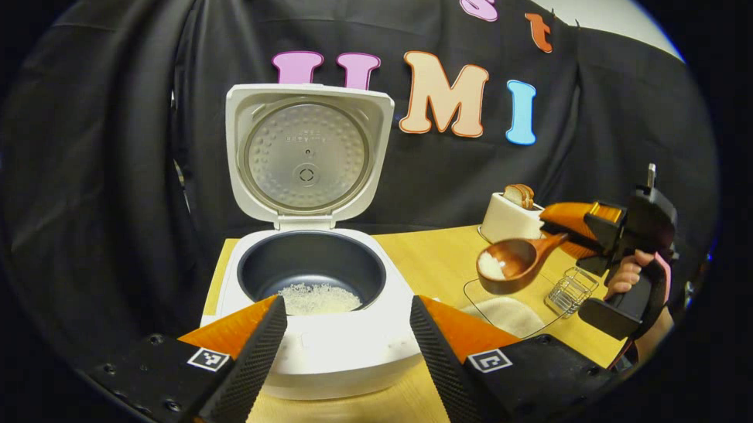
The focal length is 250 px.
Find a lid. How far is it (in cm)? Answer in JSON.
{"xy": [308, 128], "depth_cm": 31.6}
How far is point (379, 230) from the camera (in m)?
0.845
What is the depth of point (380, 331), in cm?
19.4
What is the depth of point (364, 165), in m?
0.365
